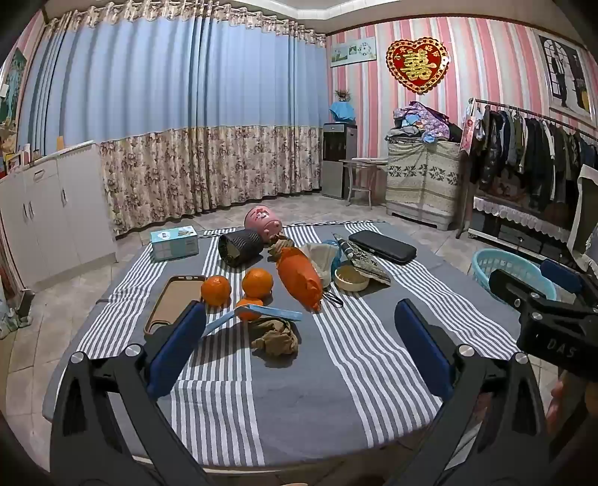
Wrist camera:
Query: For this photo, is the orange plastic bag seen at 299,278 or the crumpled brown paper wad seen at 276,337 closer to the camera? Use a full sentence.
Result: Measured from the camera, the closer of the orange plastic bag seen at 299,278 and the crumpled brown paper wad seen at 276,337 is the crumpled brown paper wad.
Query: For this photo, is the black speaker seen at 239,246 or the phone case seen at 172,303 closer to the camera? Use a full sentence.
Result: Measured from the camera, the closer of the black speaker seen at 239,246 and the phone case seen at 172,303 is the phone case.
Query: For this photo, is the pink piggy bank seen at 261,222 or the striped grey table seen at 299,392 closer to the camera? Use a full sentence.
Result: Measured from the camera, the closer of the pink piggy bank seen at 261,222 and the striped grey table seen at 299,392 is the striped grey table.
Query: For this photo, is the black case seen at 381,246 or the small cream bowl seen at 351,278 closer to the camera? Use a full sentence.
Result: Measured from the camera, the closer of the black case seen at 381,246 and the small cream bowl seen at 351,278 is the small cream bowl.
Query: For this photo, is the tissue box seen at 174,242 or the blue face mask seen at 274,313 closer to the camera? Use a full sentence.
Result: Measured from the camera, the closer of the tissue box seen at 174,242 and the blue face mask seen at 274,313 is the blue face mask.
Query: For this photo, is point 143,79 or point 326,154 closer to the camera? Use a full sentence.
Result: Measured from the camera, the closer of point 143,79 and point 326,154 is point 143,79.
